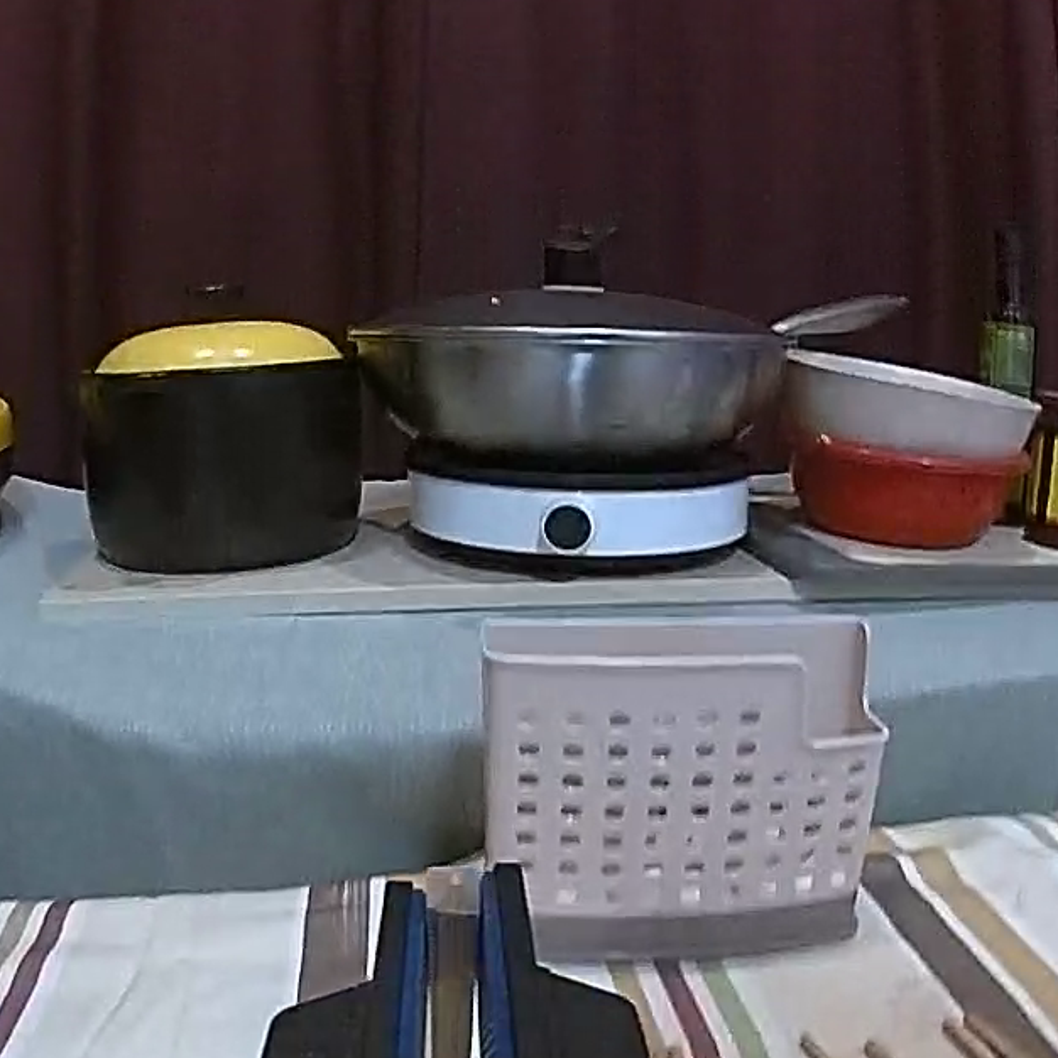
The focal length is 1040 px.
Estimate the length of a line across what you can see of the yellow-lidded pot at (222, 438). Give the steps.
True span ≈ 20.3 cm
Opposite edges: (83, 447), (360, 447)
Span in the image = 360 - 83 = 277 px
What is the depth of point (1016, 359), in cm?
78.8
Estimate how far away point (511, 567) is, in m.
0.71
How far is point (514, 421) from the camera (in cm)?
65.0
